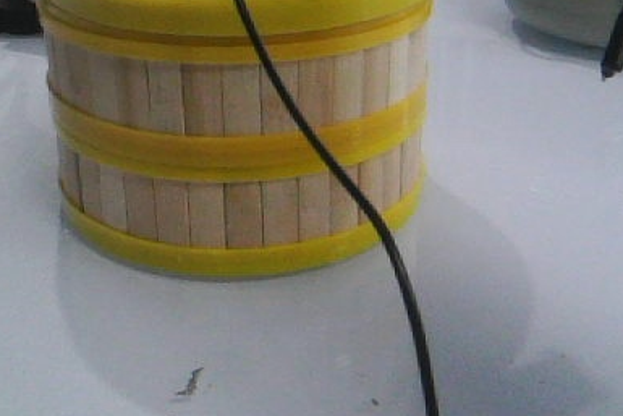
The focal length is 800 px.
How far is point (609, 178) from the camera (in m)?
0.51
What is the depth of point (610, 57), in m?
0.26
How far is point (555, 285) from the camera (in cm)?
40.0
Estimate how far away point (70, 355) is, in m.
0.35
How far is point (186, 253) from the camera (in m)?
0.40
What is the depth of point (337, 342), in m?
0.36
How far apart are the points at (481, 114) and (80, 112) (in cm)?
32.1
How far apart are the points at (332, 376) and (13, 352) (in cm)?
14.3
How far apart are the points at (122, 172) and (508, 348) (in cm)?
20.0
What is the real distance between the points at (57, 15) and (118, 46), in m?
0.05
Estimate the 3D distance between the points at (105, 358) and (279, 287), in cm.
9.2
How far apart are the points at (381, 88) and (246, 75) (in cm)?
7.3
